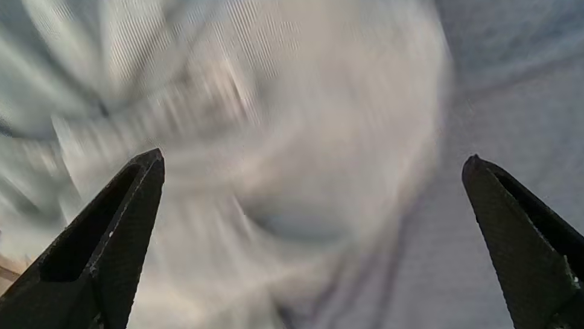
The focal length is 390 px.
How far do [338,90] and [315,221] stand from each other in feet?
0.29

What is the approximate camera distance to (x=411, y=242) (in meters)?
0.25

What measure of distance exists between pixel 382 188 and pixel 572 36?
0.386 ft

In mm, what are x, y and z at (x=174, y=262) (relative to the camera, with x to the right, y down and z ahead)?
(-78, 65, 256)

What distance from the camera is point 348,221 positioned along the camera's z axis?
0.25m

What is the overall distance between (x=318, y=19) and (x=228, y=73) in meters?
0.06

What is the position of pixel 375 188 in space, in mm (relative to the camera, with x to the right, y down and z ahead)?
(49, 14, 233)

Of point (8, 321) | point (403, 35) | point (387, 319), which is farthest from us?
point (387, 319)

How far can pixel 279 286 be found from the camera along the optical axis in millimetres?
286

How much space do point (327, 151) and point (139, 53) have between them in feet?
0.38

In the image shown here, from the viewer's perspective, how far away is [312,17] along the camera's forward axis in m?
0.19

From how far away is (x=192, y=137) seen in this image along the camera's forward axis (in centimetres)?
22.6

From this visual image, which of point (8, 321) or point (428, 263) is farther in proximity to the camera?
point (428, 263)

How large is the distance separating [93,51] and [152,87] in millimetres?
39

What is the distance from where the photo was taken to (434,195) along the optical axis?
0.24 m

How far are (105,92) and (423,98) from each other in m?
0.18

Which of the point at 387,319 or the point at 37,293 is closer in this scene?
the point at 37,293

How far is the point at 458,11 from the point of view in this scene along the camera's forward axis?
184 millimetres

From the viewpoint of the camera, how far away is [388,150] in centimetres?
22.1

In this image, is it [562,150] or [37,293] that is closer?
[37,293]

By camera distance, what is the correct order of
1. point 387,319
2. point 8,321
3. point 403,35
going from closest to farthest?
point 8,321 < point 403,35 < point 387,319

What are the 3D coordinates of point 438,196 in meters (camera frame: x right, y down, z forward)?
(0.088, 0.019, 0.236)

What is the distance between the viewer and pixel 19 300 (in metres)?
0.06
